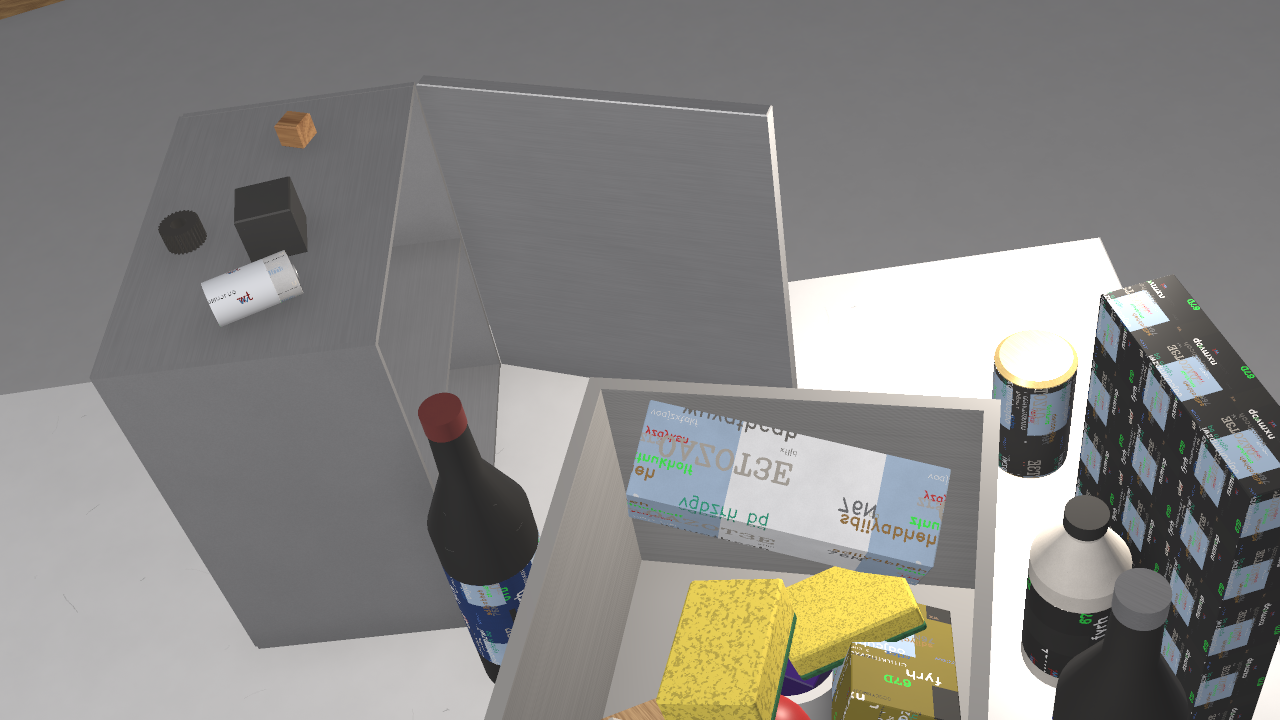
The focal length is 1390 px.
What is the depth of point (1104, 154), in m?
2.832
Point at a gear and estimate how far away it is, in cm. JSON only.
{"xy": [182, 232], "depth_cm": 102.2}
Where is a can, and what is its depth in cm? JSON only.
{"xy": [1034, 401], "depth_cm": 112.4}
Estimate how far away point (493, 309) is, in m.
1.326
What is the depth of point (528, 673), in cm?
90.3
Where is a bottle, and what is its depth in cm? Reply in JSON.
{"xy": [1070, 586], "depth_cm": 97.0}
